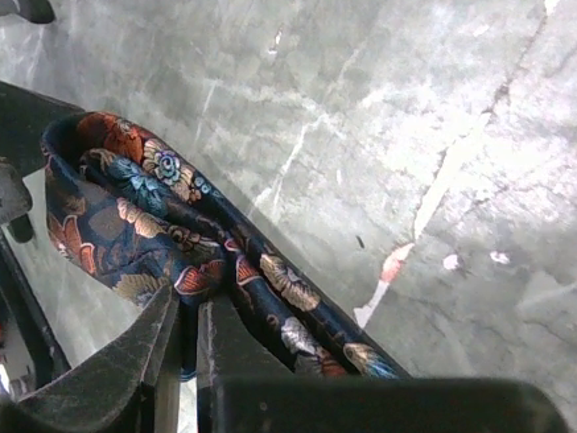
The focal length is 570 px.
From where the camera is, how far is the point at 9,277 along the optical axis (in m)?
0.327

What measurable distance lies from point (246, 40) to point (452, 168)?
0.194 feet

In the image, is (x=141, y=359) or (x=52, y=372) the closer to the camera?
(x=141, y=359)

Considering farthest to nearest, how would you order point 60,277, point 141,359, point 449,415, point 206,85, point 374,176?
point 60,277
point 206,85
point 374,176
point 141,359
point 449,415

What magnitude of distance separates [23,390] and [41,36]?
0.210m

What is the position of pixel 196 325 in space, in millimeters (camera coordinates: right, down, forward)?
(-18, 21, 109)

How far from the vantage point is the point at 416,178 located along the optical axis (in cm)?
10.5

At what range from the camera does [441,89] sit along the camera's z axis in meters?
0.098

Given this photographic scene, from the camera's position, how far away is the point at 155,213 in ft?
0.487

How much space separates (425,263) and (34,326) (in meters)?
0.266

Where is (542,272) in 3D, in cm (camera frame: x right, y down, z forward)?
(3.8, 0.8, 9.1)

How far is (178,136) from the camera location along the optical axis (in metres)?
0.160

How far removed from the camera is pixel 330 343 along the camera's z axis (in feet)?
0.389

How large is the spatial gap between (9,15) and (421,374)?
242mm

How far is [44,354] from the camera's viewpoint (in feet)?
0.977

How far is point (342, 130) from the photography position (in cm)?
11.5

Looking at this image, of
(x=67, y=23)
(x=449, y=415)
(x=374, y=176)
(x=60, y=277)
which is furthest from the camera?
(x=60, y=277)

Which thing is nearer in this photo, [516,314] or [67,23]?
[516,314]

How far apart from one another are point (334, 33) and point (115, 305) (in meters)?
0.150

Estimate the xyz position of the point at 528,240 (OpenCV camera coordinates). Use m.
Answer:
(0.036, 0.004, 0.092)

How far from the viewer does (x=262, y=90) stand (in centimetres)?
13.1

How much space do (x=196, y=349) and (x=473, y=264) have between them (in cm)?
4.9

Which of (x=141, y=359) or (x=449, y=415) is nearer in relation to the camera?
(x=449, y=415)
